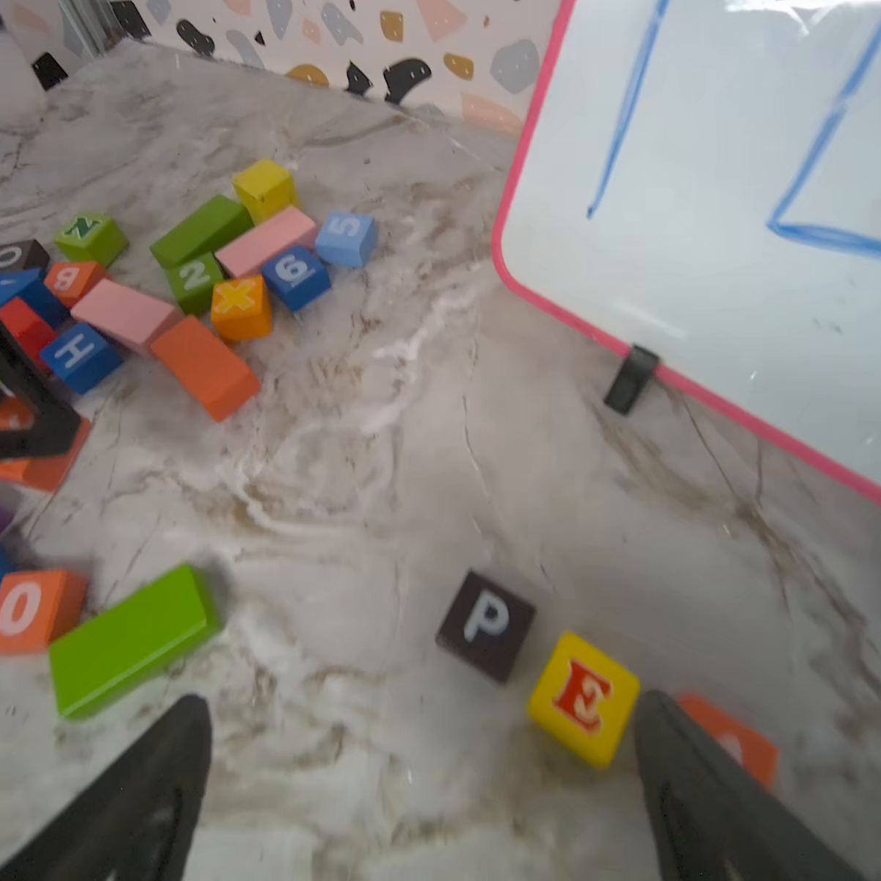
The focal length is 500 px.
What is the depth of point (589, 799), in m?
0.171
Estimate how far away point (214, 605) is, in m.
0.212
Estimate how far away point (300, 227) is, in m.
0.309
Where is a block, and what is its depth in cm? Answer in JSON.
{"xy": [128, 644], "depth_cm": 19.5}
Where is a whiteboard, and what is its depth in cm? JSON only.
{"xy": [857, 236], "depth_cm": 17.3}
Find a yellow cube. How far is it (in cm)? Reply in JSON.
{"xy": [588, 689], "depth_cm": 17.0}
